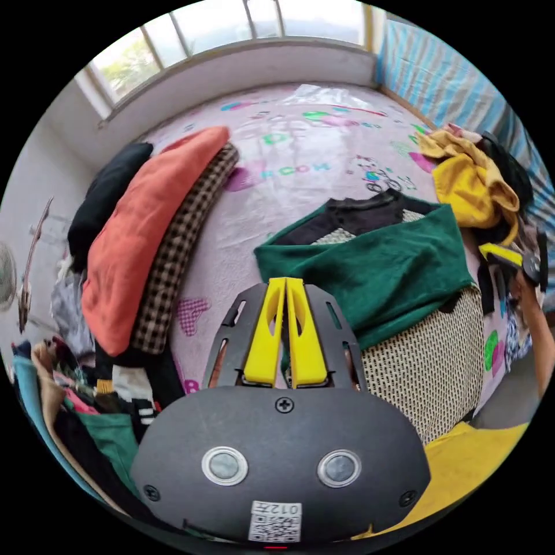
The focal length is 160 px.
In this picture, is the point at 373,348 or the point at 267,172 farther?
the point at 267,172

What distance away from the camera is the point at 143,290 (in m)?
0.257

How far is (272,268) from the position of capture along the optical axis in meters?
0.302

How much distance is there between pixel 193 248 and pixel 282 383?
1.210 feet

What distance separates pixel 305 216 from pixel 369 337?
0.942 ft

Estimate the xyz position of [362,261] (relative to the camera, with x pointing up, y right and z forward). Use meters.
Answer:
(0.042, 0.169, 0.303)

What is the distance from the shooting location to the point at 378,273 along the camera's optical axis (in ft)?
0.974

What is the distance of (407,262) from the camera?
10.96 inches

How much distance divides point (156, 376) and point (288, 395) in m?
0.411

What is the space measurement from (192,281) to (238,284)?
119 mm

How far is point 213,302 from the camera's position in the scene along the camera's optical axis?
0.334 meters

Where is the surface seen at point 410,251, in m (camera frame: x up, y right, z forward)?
(0.066, 0.284, 0.280)

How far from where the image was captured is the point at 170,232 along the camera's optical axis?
11.50 inches

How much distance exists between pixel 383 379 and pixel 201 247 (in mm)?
507

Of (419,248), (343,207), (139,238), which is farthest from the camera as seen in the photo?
(343,207)

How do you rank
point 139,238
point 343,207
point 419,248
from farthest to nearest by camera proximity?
point 343,207
point 419,248
point 139,238

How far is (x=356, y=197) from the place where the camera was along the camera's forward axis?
0.371m

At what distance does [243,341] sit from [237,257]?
11.91 inches

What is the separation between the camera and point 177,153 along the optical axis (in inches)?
10.26

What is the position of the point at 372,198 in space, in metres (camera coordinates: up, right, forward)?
(0.223, 0.247, 0.360)

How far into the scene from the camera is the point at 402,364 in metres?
0.259

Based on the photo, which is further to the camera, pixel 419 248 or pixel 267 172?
pixel 267 172
